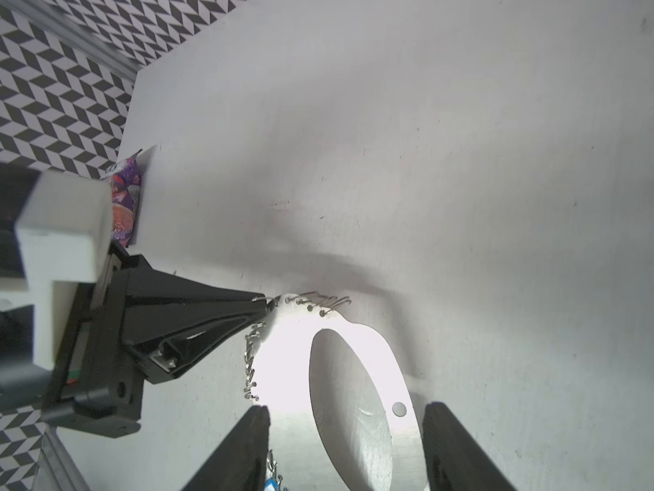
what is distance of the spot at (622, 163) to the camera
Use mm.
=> The distance from the camera to the spot at (622, 163) is 143 millimetres.
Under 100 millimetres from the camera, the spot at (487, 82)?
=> no
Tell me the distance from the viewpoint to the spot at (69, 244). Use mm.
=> Relative to the camera, the spot at (69, 244) sits at a depth of 99 millimetres.
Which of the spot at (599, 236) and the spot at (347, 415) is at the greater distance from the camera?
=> In terms of distance to the camera, between the spot at (599, 236) and the spot at (347, 415) the larger belongs to the spot at (347, 415).
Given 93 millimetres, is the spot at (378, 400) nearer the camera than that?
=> no
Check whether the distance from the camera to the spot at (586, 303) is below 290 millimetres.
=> yes
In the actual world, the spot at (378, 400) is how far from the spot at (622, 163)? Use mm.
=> The distance separating the spot at (378, 400) and the spot at (622, 163) is roughly 190 millimetres.
